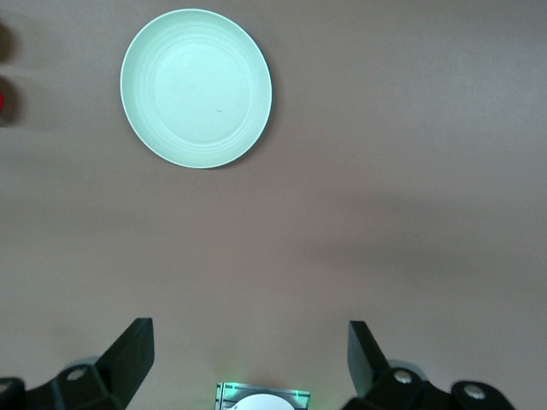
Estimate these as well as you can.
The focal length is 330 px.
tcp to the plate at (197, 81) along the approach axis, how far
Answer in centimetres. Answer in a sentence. The along-axis distance from the fingertips to the plate at (197, 81) works out to 36.6 cm.
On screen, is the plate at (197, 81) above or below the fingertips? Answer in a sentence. In the shot, the plate at (197, 81) is above the fingertips.
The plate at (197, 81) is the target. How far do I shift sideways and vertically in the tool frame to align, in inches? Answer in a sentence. Aligning the claw with the plate at (197, 81) in the gripper frame takes 4.2 in to the left and 8.2 in up.
